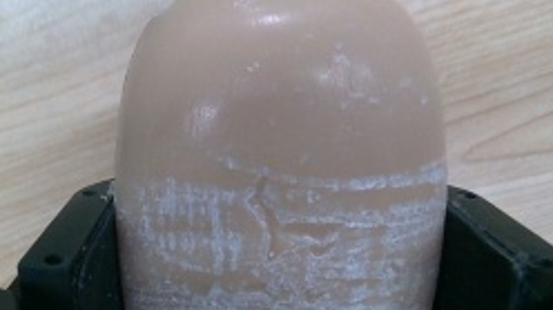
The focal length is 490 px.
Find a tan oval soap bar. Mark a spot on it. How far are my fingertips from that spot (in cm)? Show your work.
Where the fingertips would meet: pixel (264, 239), depth ≈ 11.4 cm
Tan oval soap bar: pixel (279, 175), depth ≈ 6.3 cm
Ahead = object depth - fingertip depth = 6.3 - 11.4 = -5.1 cm
Right of the fingertips ≈ -0.2 cm
Down from the fingertips ≈ -1.2 cm
Total distance = √(ahead² + right² + down²) = √((-5.1)² + (-0.2)² + (-1.2)²) = 5.2 cm
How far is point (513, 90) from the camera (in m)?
0.147
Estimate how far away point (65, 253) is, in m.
0.069
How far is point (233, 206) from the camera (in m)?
0.064
